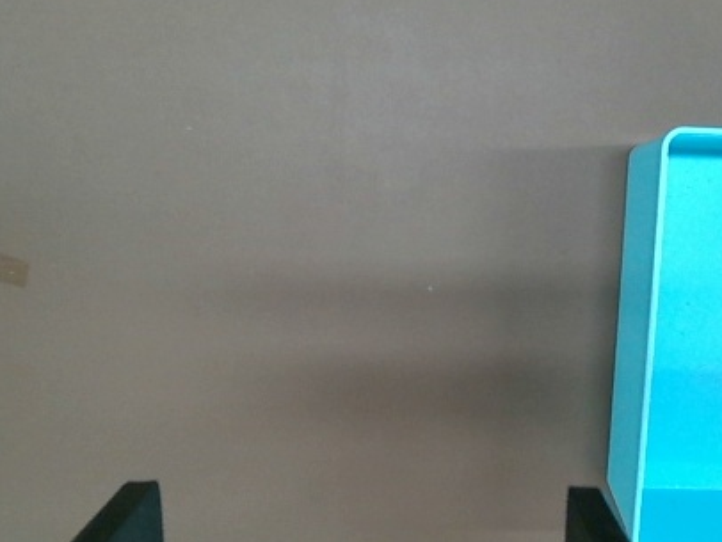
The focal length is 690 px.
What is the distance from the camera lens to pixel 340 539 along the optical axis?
0.617 meters

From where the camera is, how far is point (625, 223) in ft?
1.829

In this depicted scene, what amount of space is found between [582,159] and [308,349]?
10.99 inches

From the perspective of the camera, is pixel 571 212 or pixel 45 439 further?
pixel 45 439

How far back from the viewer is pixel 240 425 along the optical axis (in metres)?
0.607

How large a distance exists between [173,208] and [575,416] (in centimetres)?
38.4

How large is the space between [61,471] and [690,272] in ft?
1.869

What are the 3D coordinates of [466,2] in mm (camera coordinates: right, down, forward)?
(85, -216, 541)

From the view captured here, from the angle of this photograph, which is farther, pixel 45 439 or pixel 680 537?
pixel 45 439

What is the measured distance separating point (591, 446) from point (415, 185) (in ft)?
0.899

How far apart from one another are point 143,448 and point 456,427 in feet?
0.894

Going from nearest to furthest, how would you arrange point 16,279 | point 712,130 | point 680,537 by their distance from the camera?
1. point 712,130
2. point 680,537
3. point 16,279

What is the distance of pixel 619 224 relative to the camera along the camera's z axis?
55.9 centimetres

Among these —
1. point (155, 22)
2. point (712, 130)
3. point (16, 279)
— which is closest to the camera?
point (712, 130)

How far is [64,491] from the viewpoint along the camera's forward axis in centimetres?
62.8

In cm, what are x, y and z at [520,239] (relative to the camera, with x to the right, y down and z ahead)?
(13.3, -2.7, 56.6)

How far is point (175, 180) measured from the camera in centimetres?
57.9

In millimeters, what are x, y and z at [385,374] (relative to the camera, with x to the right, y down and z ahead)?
(21, 88, 592)

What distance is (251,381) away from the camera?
0.601 meters

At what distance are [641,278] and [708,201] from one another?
11.3cm

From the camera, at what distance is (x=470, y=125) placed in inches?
21.86

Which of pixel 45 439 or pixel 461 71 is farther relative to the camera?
pixel 45 439

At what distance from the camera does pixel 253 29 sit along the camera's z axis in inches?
21.90
